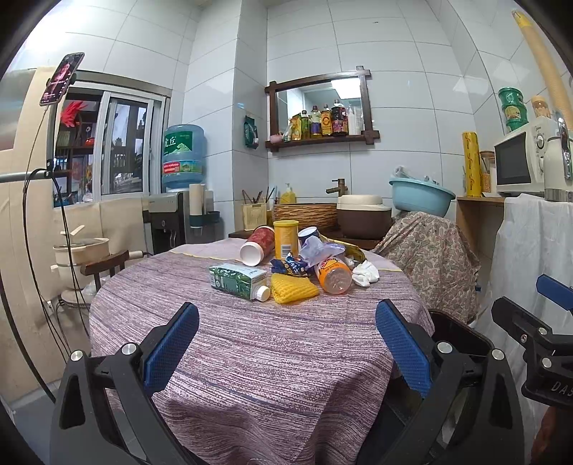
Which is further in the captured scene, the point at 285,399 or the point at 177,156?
the point at 177,156

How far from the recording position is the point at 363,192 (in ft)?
4.164

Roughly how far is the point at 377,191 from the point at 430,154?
428 millimetres

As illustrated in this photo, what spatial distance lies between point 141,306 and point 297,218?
0.797 metres

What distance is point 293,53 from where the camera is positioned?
123.2 cm

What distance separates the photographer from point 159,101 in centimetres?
109.0

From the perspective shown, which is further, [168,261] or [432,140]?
[432,140]

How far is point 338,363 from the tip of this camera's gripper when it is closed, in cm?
14.6

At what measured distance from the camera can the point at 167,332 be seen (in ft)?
0.254

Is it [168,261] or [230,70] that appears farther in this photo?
[230,70]

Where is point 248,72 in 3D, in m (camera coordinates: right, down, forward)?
(-0.269, -1.146, 1.158)

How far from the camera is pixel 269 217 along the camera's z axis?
52.22 inches

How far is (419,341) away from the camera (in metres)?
0.069

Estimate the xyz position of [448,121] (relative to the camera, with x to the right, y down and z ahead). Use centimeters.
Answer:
(98.7, -73.3, 93.0)

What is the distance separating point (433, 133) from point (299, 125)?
85.1cm

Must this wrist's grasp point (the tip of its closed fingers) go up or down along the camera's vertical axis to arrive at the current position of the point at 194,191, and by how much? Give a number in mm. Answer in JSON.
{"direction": "up", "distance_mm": 282}

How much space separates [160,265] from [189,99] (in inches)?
51.80

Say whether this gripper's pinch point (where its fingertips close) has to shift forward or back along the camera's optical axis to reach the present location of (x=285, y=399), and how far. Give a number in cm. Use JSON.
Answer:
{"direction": "forward", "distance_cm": 4.1}

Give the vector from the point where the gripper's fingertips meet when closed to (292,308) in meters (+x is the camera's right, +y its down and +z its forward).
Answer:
(0.008, 0.076, 0.216)

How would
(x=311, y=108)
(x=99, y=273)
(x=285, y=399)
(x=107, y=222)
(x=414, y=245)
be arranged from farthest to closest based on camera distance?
(x=311, y=108) > (x=107, y=222) > (x=414, y=245) > (x=99, y=273) > (x=285, y=399)

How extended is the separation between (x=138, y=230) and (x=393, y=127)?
5.470ft

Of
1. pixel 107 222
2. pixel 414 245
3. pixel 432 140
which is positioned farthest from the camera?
pixel 432 140

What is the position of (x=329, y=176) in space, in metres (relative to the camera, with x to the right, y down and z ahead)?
(0.268, -0.407, 1.340)

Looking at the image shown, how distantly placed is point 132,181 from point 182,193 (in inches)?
17.67

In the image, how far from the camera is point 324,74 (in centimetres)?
116.3

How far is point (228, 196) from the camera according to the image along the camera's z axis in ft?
3.985

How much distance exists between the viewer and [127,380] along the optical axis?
46mm
